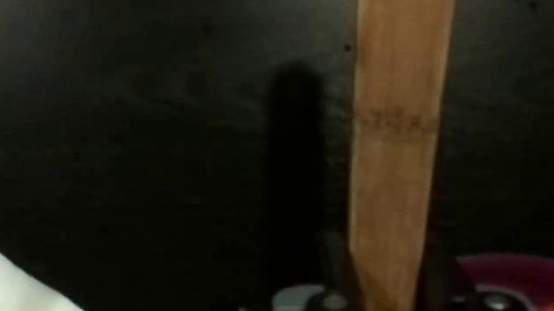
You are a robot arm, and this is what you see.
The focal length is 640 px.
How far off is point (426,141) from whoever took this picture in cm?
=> 14.3 cm
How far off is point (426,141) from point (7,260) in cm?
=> 19.6 cm
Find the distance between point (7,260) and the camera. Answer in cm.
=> 26.4 cm
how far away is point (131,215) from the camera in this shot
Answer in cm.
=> 26.6 cm
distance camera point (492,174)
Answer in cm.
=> 26.8 cm
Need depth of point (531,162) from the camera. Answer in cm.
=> 26.8 cm
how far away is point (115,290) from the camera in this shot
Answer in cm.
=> 26.6 cm
